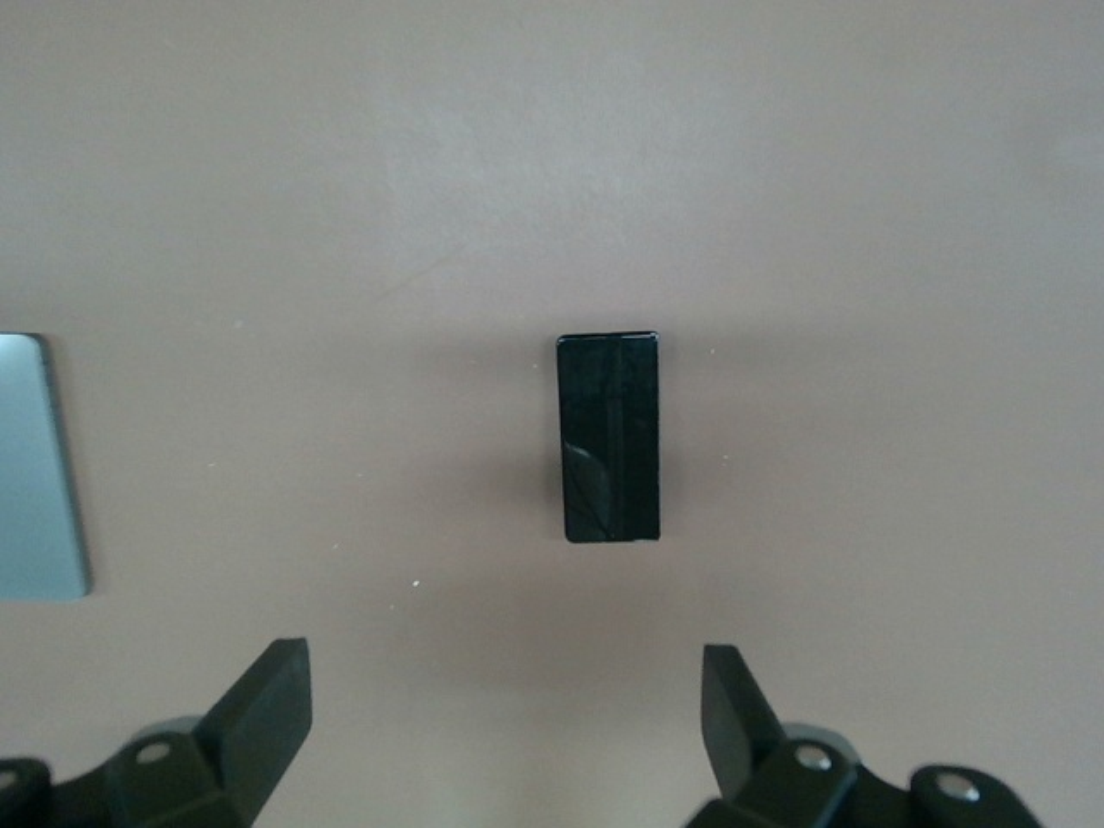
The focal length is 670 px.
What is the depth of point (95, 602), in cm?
53.1
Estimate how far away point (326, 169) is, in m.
0.448
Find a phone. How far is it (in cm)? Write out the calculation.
Pixel: (609, 439)
Edges: (606, 334), (611, 542)
Size in pixels = √((611 − 606)² + (542 − 334)²) = 208 px
Actual size ≈ 15.7 cm
Depth = focal length × actual size / size in pixels = 670 × 15.7 / 208 = 50.6 cm
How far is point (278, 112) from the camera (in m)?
0.439
